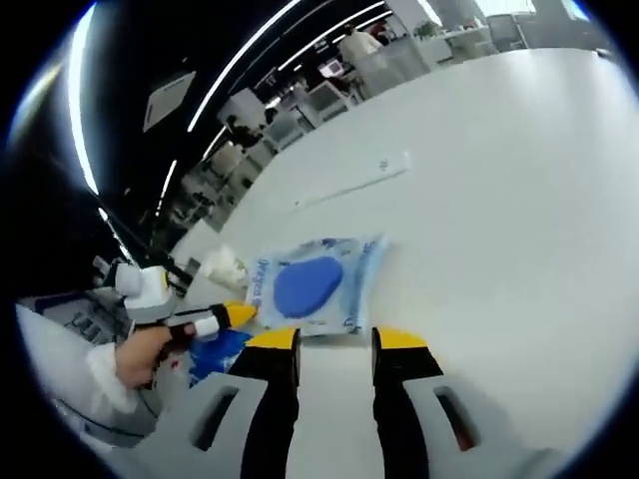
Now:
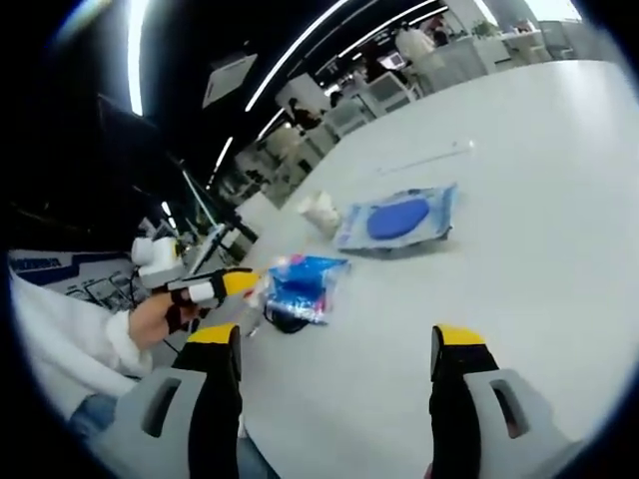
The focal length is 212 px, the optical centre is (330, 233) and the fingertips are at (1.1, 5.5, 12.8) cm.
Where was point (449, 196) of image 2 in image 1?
[369, 255]
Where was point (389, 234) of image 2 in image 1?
[296, 310]
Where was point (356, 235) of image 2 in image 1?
[266, 301]
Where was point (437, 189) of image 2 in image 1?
[357, 241]
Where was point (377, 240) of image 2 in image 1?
[284, 317]
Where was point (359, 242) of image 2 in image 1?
[266, 315]
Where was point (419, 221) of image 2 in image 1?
[330, 292]
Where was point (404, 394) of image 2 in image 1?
out of view
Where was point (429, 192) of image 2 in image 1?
[346, 245]
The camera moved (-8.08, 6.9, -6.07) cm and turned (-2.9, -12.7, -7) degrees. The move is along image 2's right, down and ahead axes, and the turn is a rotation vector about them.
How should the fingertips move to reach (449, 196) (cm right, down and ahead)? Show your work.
Match in image 1: (369, 255)
Lens distortion: too large to triangulate
Depth by eye ≈ 23.2 cm
Right of the camera ≈ 14.8 cm
Down from the camera ≈ -4.7 cm
Offset = (right, down, depth) − fingertips = (14.8, -4.7, 23.2) − (1.1, 5.5, 12.8) = (13.7, -10.2, 10.4) cm
Between the fingers? no
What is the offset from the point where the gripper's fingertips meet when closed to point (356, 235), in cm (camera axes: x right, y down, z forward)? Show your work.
Match in image 1: (266, 301)
Lens distortion: too large to triangulate
Depth by eye ≈ 35.2 cm
Right of the camera = (x − centre x) × depth ÷ focal length = (356 − 330) × 35.2 ÷ 212 = 4.3 cm
Down from the camera = (y − centre y) × depth ÷ focal length = (235 − 233) × 35.2 ÷ 212 = 0.3 cm
Offset = (right, down, depth) − fingertips = (4.3, 0.3, 35.2) − (1.1, 5.5, 12.8) = (3.2, -5.2, 22.4) cm
Between the fingers? no
